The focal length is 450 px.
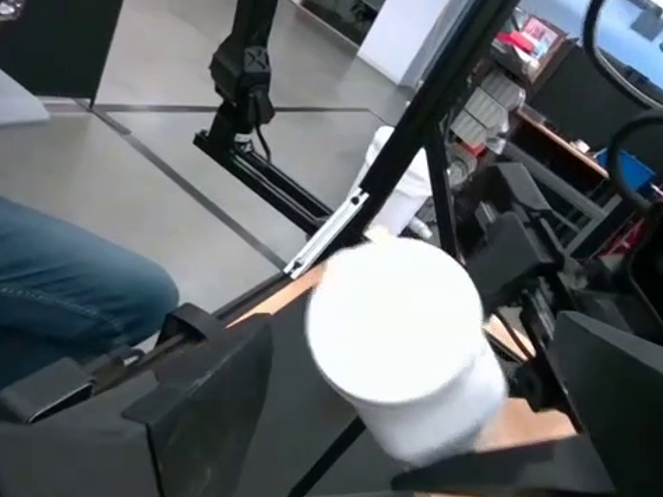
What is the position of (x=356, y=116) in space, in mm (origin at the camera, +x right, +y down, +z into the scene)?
(255, -1286, 4429)

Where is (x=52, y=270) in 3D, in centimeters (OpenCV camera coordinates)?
(-38.7, 3.0, 66.0)

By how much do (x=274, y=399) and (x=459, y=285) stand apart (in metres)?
0.35

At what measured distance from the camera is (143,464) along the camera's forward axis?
0.06 meters

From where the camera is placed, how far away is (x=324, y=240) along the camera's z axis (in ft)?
1.93

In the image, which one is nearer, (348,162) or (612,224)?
(348,162)

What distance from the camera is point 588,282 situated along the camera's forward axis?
177 millimetres

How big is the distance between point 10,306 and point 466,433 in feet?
2.31

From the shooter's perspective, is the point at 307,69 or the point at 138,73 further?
the point at 307,69

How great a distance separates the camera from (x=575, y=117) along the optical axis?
3.55 metres

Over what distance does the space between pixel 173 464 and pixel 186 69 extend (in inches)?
141.83

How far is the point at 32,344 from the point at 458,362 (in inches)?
30.70

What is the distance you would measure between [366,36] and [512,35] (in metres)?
3.02

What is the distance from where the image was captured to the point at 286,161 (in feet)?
9.24

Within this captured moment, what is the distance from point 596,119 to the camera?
3.49 meters

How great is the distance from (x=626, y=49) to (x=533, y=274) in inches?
205.14

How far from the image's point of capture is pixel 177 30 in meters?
3.85

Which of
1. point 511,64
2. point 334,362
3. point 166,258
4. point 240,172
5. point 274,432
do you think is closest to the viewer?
point 334,362

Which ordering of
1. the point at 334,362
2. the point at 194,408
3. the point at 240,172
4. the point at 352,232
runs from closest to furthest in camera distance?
the point at 194,408 < the point at 334,362 < the point at 352,232 < the point at 240,172

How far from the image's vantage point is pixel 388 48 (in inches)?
203.44

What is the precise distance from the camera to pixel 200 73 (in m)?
3.33

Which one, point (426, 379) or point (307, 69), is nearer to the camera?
point (426, 379)

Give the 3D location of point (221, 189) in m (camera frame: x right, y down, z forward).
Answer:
(-0.542, -0.294, 2.309)
